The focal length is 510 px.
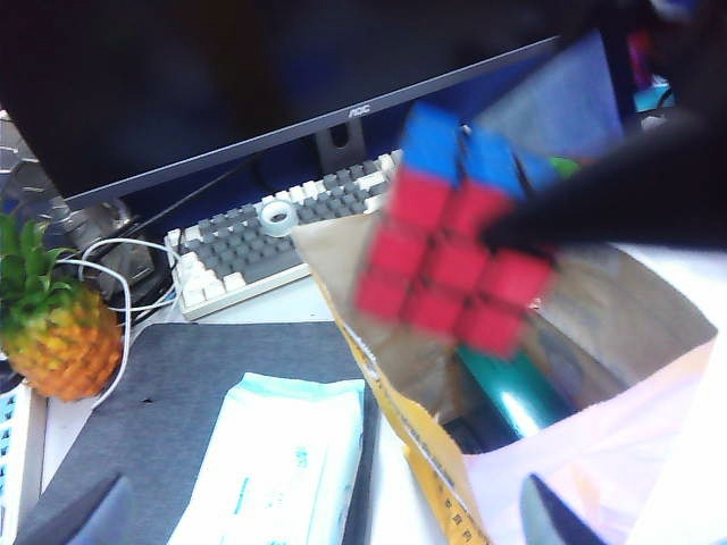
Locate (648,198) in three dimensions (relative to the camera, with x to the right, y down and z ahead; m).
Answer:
(0.071, -0.020, 0.134)

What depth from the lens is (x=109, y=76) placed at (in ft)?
1.464

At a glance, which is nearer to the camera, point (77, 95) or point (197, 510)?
point (197, 510)

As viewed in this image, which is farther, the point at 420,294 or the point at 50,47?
the point at 50,47

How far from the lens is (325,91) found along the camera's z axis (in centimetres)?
53.3

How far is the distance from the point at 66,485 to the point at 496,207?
468 millimetres

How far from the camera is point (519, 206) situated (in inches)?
5.50

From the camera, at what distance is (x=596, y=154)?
0.134 metres

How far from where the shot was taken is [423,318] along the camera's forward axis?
163mm

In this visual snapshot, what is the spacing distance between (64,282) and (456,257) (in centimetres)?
46.9

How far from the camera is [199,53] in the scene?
463 mm

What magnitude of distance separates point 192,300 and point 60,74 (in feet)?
0.846

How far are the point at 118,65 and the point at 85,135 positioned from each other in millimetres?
73

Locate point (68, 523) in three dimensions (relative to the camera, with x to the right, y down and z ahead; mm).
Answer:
(-46, 38, 78)

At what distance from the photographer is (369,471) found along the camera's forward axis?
0.440m

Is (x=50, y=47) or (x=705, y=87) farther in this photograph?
(x=50, y=47)

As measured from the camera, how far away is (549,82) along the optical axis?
187 millimetres

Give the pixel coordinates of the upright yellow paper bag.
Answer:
(454, 376)
